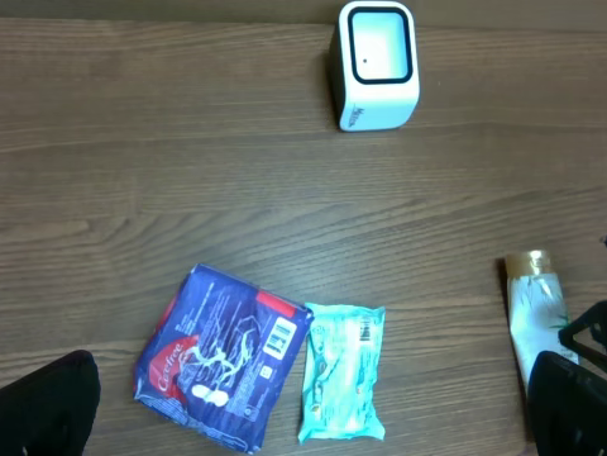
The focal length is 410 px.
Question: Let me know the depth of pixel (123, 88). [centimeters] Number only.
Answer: 46.8

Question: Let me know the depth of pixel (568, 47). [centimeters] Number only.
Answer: 61.3

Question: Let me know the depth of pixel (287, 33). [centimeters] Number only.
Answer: 52.9

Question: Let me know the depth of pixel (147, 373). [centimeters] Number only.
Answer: 33.6

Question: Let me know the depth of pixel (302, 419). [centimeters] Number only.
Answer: 38.4

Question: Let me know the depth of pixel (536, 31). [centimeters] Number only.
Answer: 61.2

